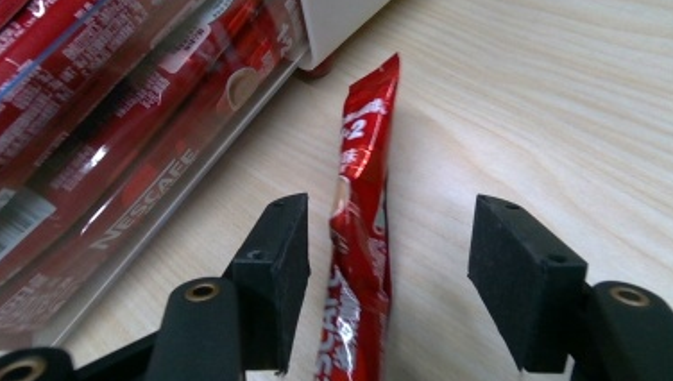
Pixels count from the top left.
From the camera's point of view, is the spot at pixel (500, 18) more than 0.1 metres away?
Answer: Yes.
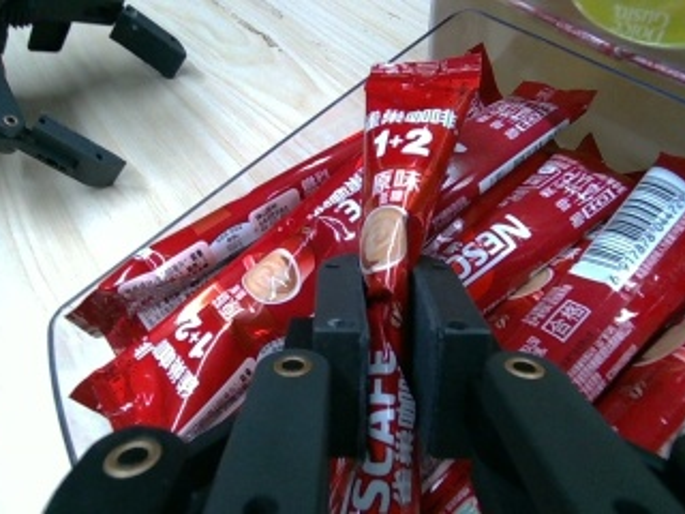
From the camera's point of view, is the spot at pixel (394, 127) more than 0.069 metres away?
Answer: Yes.
